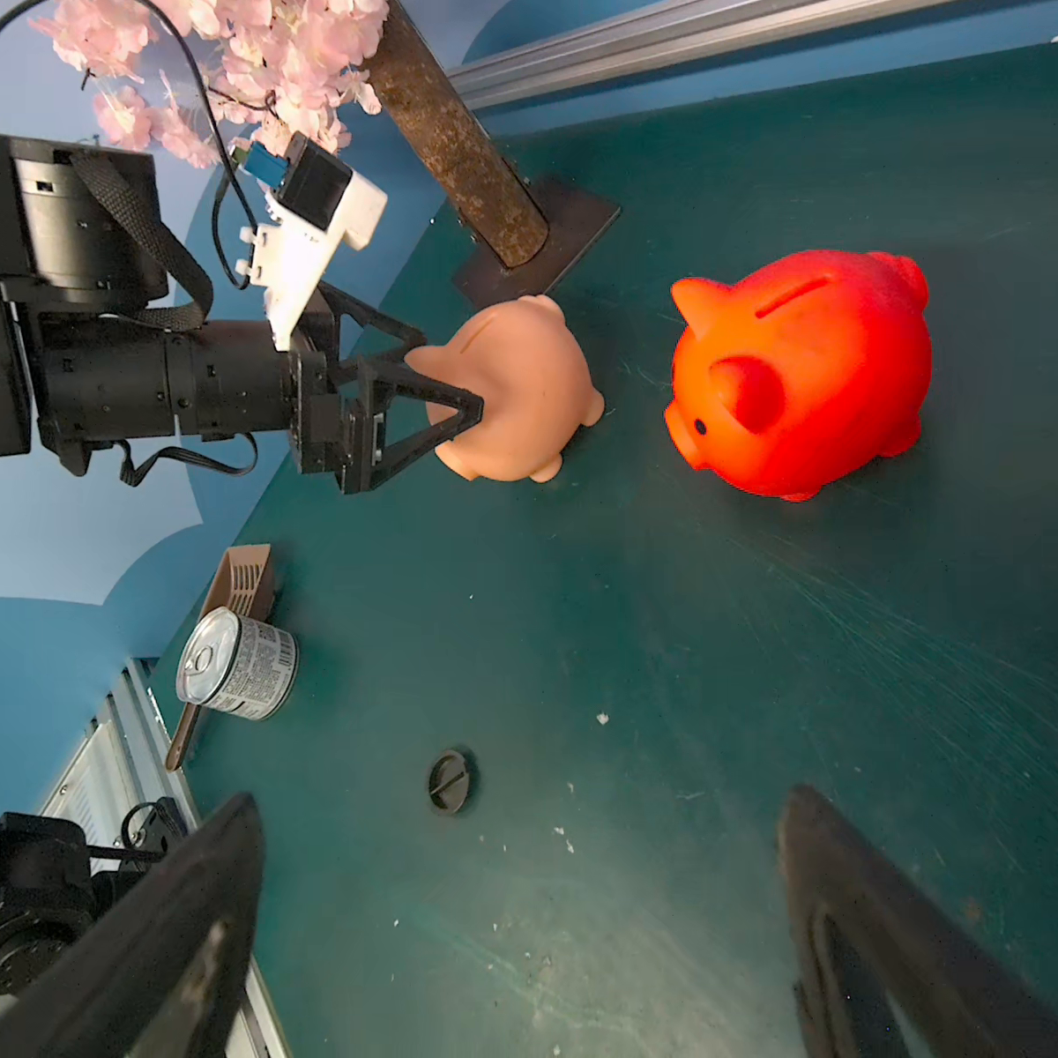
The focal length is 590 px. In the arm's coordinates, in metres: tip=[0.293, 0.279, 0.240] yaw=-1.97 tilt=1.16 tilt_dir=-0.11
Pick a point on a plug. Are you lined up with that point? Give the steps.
Plug: at (452, 779)
Spot straight below the gripper: (803, 912)
Gap right in the image ~ -0.187 m
Gap up in the image ~ 0.069 m
Image right, in the arm's axes = (cos(yaw), sin(yaw)) = (cos(-1.97), sin(-1.97)) = (-0.389, -0.921)
Image up, in the arm's axes = (-sin(yaw), cos(yaw)) = (0.921, -0.389)
Move = gap right * image right + gap up * image up = -0.187 * (-0.389, -0.921) + 0.069 * (0.921, -0.389) = (0.136, 0.145) m
Goal = tip + move = (0.293, 0.279) + (0.136, 0.145) = (0.429, 0.424) m
Distance to move = sqrt(0.136**2 + 0.145**2) = 0.199 m
Lined up (within 0.02 m)? 0.199 >= 0.02, so no
